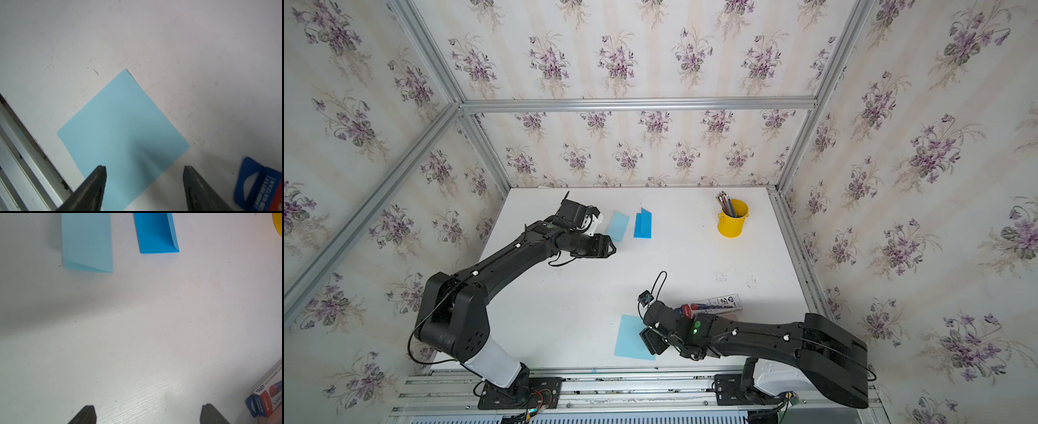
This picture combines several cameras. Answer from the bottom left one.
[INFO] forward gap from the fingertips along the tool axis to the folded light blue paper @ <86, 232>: 13.0cm
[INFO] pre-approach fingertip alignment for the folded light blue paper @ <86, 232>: left: 6.9cm, up: 9.8cm
